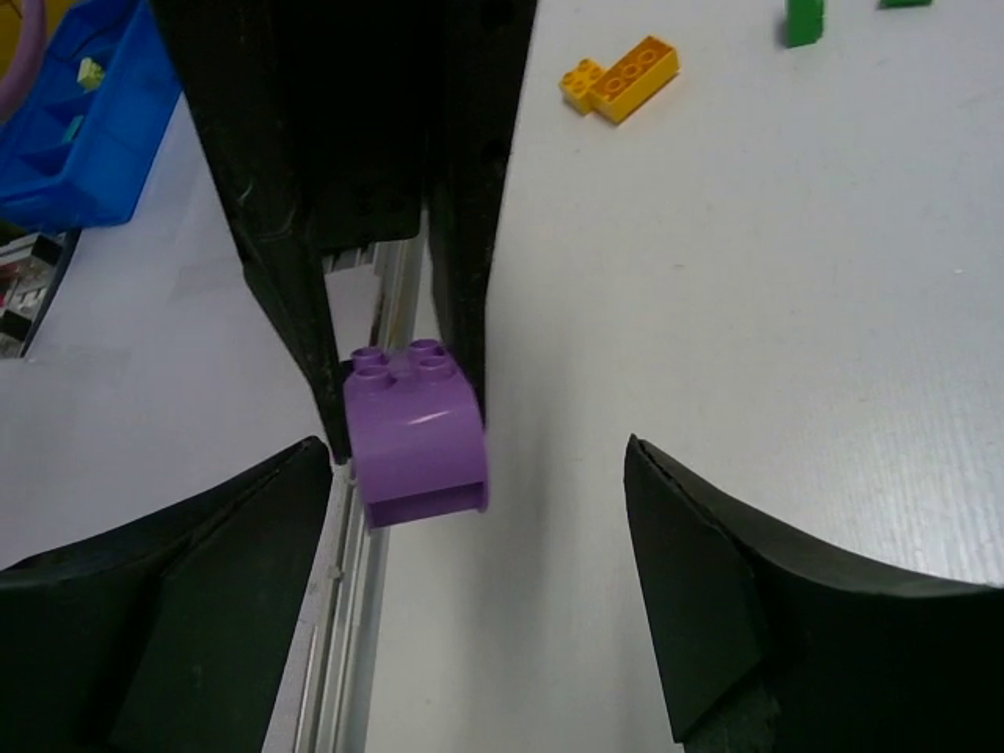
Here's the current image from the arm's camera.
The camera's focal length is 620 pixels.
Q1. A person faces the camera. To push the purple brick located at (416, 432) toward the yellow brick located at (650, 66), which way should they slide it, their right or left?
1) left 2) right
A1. 1) left

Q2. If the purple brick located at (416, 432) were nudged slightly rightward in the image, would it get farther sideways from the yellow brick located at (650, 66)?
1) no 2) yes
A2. 1) no

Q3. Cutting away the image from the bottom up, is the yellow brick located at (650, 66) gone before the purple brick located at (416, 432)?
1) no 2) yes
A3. 1) no

